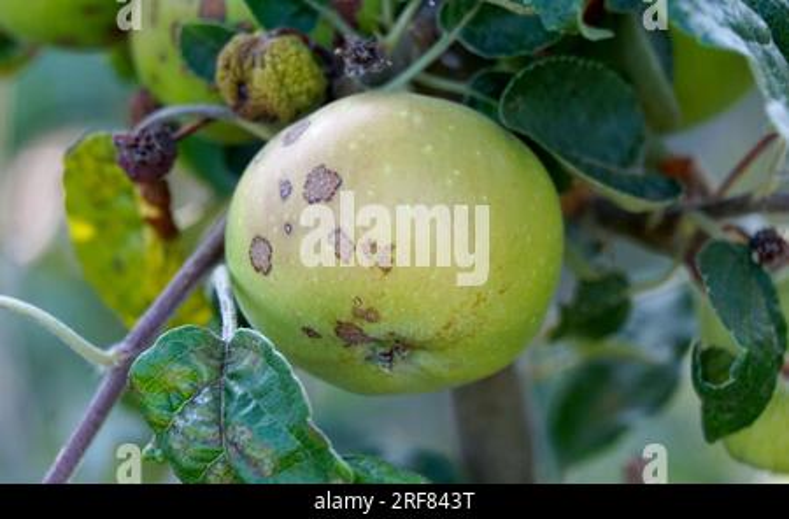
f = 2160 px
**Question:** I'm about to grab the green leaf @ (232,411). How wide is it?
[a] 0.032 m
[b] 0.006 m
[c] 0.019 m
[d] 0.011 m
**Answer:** a

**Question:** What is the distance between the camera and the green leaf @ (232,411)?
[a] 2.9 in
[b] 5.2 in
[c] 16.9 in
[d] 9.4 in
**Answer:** c

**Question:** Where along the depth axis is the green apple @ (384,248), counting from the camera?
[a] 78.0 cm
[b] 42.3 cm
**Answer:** b

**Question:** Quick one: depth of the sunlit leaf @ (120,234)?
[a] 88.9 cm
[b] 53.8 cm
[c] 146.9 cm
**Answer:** b

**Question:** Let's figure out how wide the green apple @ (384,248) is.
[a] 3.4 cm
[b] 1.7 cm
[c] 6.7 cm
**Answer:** c

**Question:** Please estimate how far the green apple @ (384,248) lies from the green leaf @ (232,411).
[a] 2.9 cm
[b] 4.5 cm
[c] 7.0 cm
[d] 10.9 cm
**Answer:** b

